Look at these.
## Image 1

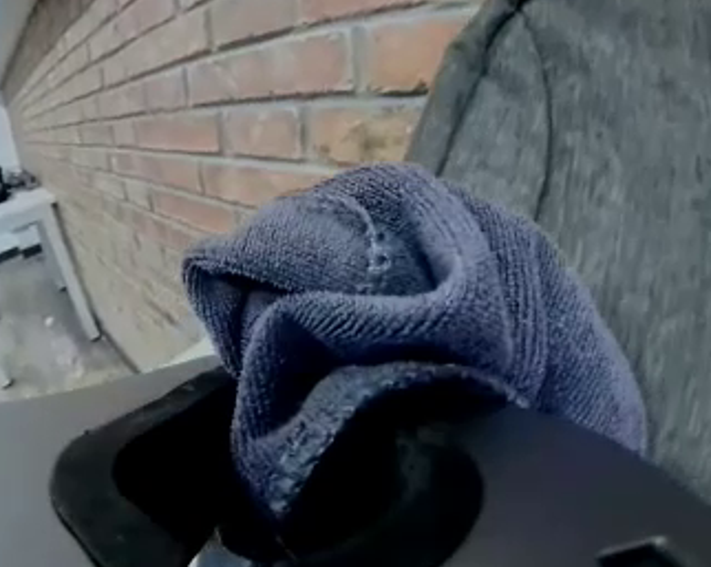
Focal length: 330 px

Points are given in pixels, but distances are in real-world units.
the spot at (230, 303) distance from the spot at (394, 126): 8.3 inches
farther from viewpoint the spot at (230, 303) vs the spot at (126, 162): the spot at (126, 162)
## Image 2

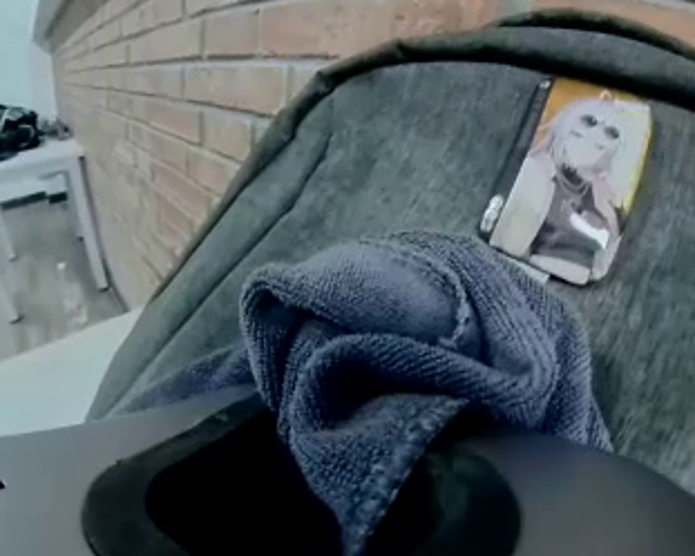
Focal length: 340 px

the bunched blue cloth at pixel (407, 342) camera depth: 2.6 inches
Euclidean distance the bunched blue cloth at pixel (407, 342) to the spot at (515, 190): 2.9 inches
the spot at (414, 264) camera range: 3.0 inches
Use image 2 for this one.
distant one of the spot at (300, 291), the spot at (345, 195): the spot at (345, 195)
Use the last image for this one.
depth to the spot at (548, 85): 4.2 inches
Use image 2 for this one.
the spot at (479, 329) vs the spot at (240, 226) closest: the spot at (479, 329)
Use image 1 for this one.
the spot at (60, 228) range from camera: 43.7 inches
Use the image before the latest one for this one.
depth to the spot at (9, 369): 46.2 inches
